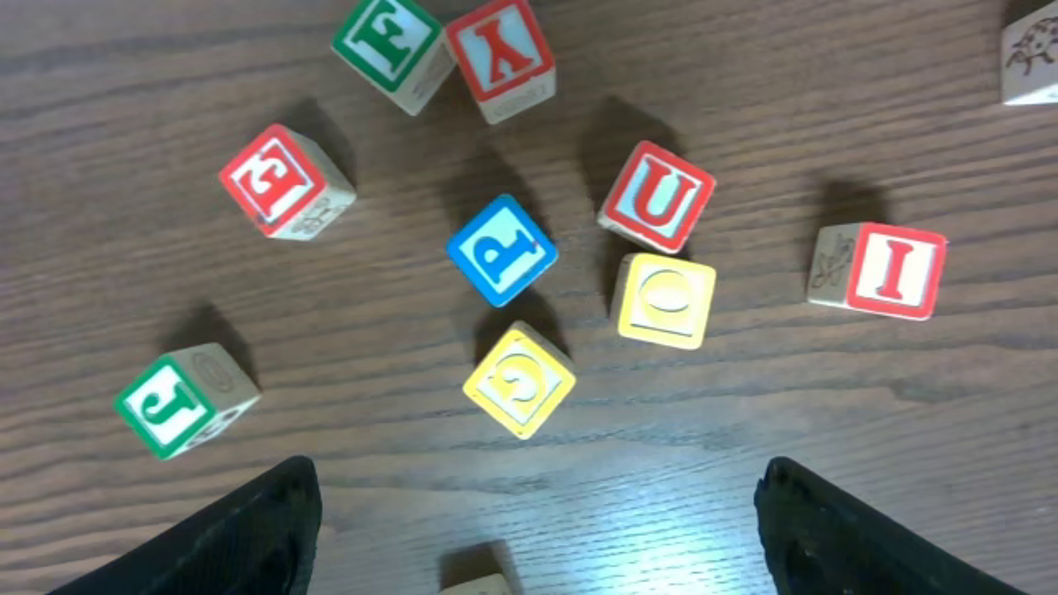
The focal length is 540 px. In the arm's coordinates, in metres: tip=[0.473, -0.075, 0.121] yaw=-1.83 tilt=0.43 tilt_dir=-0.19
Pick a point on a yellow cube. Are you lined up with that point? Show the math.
Yellow cube: at (519, 382)
Where the gripper would land: (537, 384)
Gap right in the image ~ -0.006 m
Gap up in the image ~ 0.000 m
Image right, in the arm's axes = (cos(yaw), sin(yaw)) = (cos(-1.83), sin(-1.83)) = (-0.256, -0.967)
Image up, in the arm's axes = (-sin(yaw), cos(yaw)) = (0.967, -0.256)
Move = gap right * image right + gap up * image up = -0.006 * (-0.256, -0.967) + 0.000 * (0.967, -0.256) = (0.002, 0.006) m
Goal = tip + move = (0.473, -0.075) + (0.002, 0.006) = (0.475, -0.069) m
Length of the move = sqrt(0.002**2 + 0.006**2) = 0.006 m
Lined up (within 0.02 m)? 0.006 < 0.02, so yes
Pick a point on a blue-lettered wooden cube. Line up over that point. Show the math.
Blue-lettered wooden cube: at (501, 250)
Where the gripper would land: (537, 384)
Gap right in the image ~ -0.014 m
Gap up in the image ~ 0.047 m
Image right, in the arm's axes = (cos(yaw), sin(yaw)) = (cos(-1.83), sin(-1.83)) = (-0.256, -0.967)
Image up, in the arm's axes = (-sin(yaw), cos(yaw)) = (0.967, -0.256)
Move = gap right * image right + gap up * image up = -0.014 * (-0.256, -0.967) + 0.047 * (0.967, -0.256) = (0.049, 0.002) m
Goal = tip + move = (0.473, -0.075) + (0.049, 0.002) = (0.522, -0.073) m
Length of the move = sqrt(0.049**2 + 0.002**2) = 0.049 m
Lined up before moving (within 0.02 m)? 0.049 >= 0.02, so no
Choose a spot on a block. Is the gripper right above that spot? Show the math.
Block: at (192, 394)
Where the gripper would land: (537, 384)
Gap right in the image ~ -0.127 m
Gap up in the image ~ -0.007 m
Image right, in the arm's axes = (cos(yaw), sin(yaw)) = (cos(-1.83), sin(-1.83)) = (-0.256, -0.967)
Image up, in the arm's axes = (-sin(yaw), cos(yaw)) = (0.967, -0.256)
Move = gap right * image right + gap up * image up = -0.127 * (-0.256, -0.967) + (-0.007) * (0.967, -0.256) = (0.026, 0.125) m
Goal = tip + move = (0.473, -0.075) + (0.026, 0.125) = (0.499, 0.050) m
Length of the move = sqrt(0.026**2 + 0.125**2) = 0.128 m
Lined up (within 0.02 m)? 0.128 >= 0.02, so no
